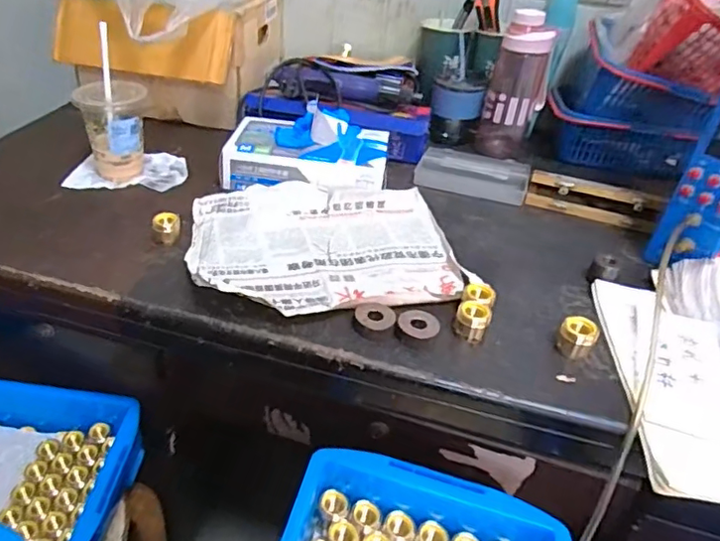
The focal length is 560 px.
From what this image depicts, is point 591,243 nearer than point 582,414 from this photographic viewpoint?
No

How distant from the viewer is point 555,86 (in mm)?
959

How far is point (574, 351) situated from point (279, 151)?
425 millimetres

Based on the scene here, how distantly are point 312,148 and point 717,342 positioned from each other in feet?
1.61

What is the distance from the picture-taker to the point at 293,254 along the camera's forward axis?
65.6cm

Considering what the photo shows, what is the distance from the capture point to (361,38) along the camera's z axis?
1.02 metres

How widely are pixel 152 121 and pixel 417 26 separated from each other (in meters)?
0.48

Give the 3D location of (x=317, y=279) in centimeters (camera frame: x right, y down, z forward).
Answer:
(-5.1, 0.9, 62.5)

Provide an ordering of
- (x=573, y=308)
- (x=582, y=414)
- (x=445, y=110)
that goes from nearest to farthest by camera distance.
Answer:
(x=582, y=414) < (x=573, y=308) < (x=445, y=110)

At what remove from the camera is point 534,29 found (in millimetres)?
848

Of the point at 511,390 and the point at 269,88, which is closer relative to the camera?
the point at 511,390

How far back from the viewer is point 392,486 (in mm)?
577

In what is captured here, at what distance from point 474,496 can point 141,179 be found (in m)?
0.58

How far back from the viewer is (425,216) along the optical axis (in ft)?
2.45

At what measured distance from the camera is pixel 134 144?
73.8 cm

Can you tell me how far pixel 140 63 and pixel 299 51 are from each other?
13.08 inches

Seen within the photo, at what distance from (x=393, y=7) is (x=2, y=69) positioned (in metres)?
0.90

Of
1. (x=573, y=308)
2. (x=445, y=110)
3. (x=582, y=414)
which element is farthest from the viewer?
(x=445, y=110)

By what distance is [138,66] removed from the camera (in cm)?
81.5

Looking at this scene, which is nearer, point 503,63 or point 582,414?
point 582,414

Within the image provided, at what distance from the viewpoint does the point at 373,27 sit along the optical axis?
1.00 m

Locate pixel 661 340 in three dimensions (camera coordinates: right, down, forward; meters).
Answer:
(0.287, 0.067, 0.597)

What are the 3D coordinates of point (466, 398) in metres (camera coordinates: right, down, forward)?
(0.092, 0.115, 0.530)
